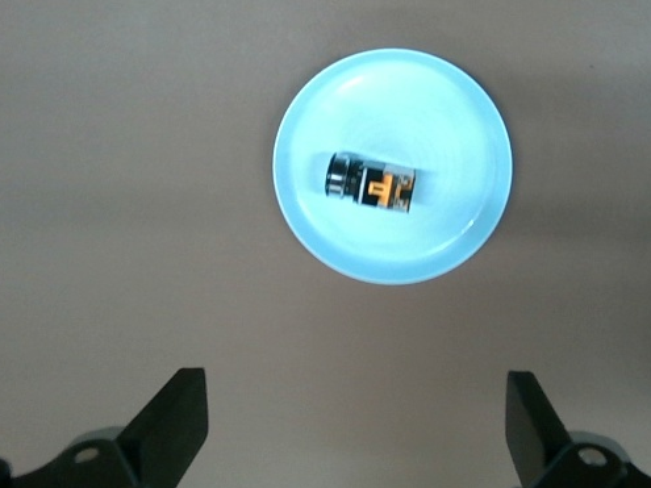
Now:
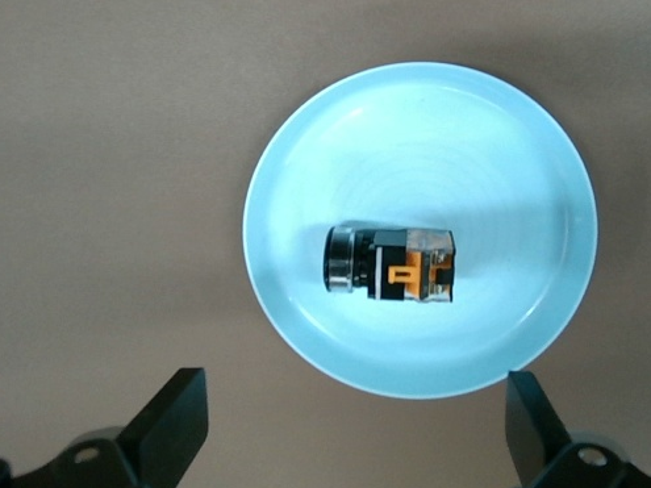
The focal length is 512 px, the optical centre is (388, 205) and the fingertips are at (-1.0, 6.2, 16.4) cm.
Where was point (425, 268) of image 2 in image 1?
[394, 187]
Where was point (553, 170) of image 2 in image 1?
[488, 137]
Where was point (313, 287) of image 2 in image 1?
[316, 194]
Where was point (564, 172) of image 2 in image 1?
[496, 139]
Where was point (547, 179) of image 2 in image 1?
[484, 142]
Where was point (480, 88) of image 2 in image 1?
[448, 74]
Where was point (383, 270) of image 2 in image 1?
[366, 184]
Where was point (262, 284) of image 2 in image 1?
[281, 188]
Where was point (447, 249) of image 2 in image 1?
[410, 176]
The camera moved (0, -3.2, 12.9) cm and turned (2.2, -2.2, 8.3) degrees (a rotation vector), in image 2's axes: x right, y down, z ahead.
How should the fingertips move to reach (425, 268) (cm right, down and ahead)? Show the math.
In image 1: (394, 187)
Lens distortion: small
With the camera's turn undone = (394, 187) rotated by (-2.2, 2.2, -8.3) degrees = (412, 204)
Parallax in y = 204 − 268 = -64 px
Pixels from centre = 204 − 205 = -1 px
Depth = (focal length × move down − pixels from centre × move ahead) ÷ parallax = (512 × (-3.2) − (-1) × 12.9) ÷ (-64) = (-1638.4 − (-12.9)) ÷ (-64) = -1625.5 ÷ (-64) = 25.4 cm
Right of the camera = (x − centre x) × depth ÷ focal length = (425 − 388) × 25.4 ÷ 512 = 1.8 cm
Down from the camera = (y − centre y) × depth ÷ focal length = (268 − 205) × 25.4 ÷ 512 = 3.1 cm
Offset = (right, down, depth) − fingertips = (1.8, 3.1, 25.4) − (-1.0, 6.2, 16.4) = (2.8, -3.1, 9.0) cm
Between the fingers? no
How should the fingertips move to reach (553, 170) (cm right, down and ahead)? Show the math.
In image 1: (488, 137)
Lens distortion: small
With the camera's turn undone = (488, 137) rotated by (-2.2, 2.2, -8.3) degrees = (498, 141)
Parallax in x = 498 − 553 = -55 px
Pixels from centre = 498 − 388 = 110 px
Depth = (focal length × move right − pixels from centre × move ahead) ÷ parallax = (512 × 0 − 110 × 12.9) ÷ (-55) = (0 − 1419) ÷ (-55) = -1419 ÷ (-55) = 25.8 cm
Right of the camera = (x − centre x) × depth ÷ focal length = (553 − 388) × 25.8 ÷ 512 = 8.3 cm
Down from the camera = (y − centre y) × depth ÷ focal length = (170 − 205) × 25.8 ÷ 512 = -1.8 cm
Offset = (right, down, depth) − fingertips = (8.3, -1.8, 25.8) − (-1.0, 6.2, 16.4) = (9.3, -8.0, 9.4) cm
Between the fingers? no
